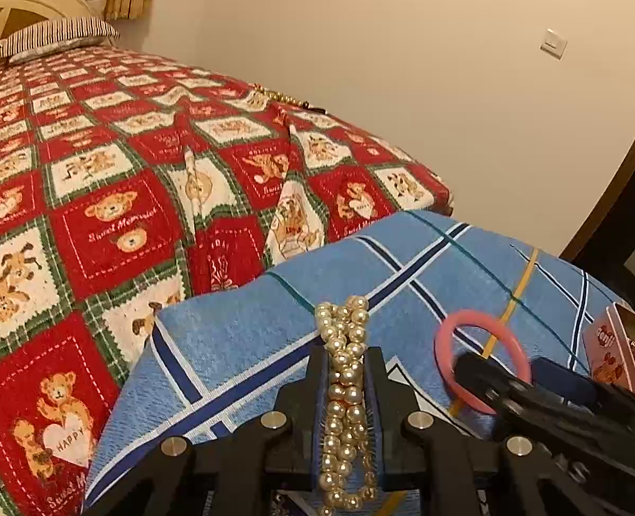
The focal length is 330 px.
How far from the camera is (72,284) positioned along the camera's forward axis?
0.152 metres

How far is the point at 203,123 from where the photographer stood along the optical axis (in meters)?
0.343

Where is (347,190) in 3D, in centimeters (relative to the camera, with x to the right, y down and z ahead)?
(2.9, -6.7, 31.8)

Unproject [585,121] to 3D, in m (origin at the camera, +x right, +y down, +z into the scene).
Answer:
(0.964, -0.524, 0.814)

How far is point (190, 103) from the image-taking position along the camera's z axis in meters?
0.422

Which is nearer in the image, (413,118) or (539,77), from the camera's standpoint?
(539,77)

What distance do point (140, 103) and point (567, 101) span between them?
1290mm

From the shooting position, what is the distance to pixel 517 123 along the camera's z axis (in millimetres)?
989

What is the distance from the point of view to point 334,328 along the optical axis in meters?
0.133

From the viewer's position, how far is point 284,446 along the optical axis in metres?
0.069

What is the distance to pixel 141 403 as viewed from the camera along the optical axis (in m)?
0.107

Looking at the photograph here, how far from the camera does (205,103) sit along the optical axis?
1.401 feet

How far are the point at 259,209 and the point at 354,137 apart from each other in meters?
0.246

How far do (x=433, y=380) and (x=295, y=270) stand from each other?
0.334 ft

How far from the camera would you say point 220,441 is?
7.2 centimetres

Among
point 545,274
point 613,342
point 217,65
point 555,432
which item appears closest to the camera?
point 555,432

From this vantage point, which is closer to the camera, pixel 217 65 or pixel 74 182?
pixel 74 182

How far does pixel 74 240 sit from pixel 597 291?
515mm

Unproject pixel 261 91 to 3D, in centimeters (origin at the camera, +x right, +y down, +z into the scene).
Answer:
(-10.9, -30.9, 54.5)

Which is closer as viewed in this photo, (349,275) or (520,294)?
(349,275)

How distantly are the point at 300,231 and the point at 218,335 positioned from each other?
0.131 meters

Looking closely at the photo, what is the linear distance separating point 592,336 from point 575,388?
0.406 ft

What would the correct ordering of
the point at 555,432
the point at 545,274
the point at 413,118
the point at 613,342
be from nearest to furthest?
the point at 555,432, the point at 613,342, the point at 545,274, the point at 413,118
